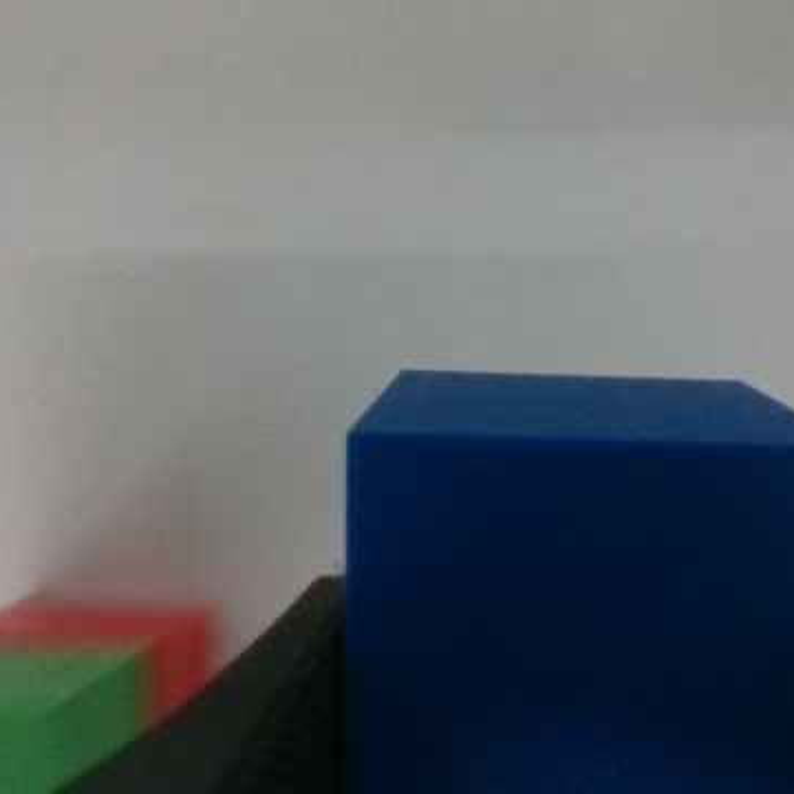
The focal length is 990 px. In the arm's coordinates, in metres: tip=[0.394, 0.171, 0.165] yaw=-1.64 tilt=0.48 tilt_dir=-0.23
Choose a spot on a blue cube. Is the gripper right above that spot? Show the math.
Blue cube: pixel (603, 519)
Spot straight below the gripper: (569, 671)
Offset right in the picture ≈ 0.001 m
Offset up in the picture ≈ 0.018 m
Picture right, in the arm's axes = (cos(yaw), sin(yaw)) = (cos(-1.64), sin(-1.64)) = (-0.069, -0.998)
Picture up, in the arm's axes = (-sin(yaw), cos(yaw)) = (0.998, -0.069)
Move = offset right × picture right + offset up × picture up = 0.001 × (-0.069, -0.998) + 0.018 × (0.998, -0.069) = (0.018, -0.002) m
Target = tip + move = (0.394, 0.171) + (0.018, -0.002) = (0.412, 0.169) m
Length of the move = √(0.018² + (-0.002)²) = 0.018 m
Lined up (within 0.02 m)? 0.018 < 0.02, so yes
